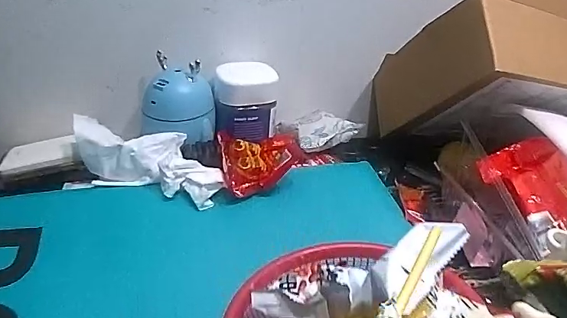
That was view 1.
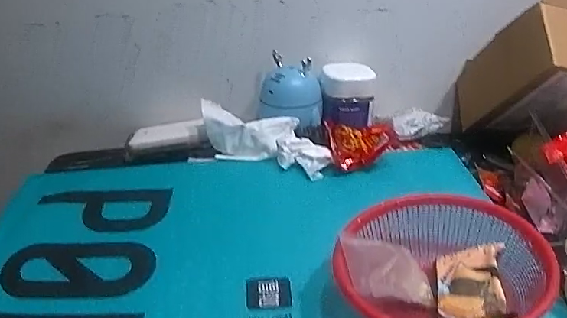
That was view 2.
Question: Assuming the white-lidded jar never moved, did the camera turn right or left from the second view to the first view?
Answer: right

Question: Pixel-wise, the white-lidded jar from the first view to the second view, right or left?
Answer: right

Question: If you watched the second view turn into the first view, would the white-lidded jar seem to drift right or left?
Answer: left

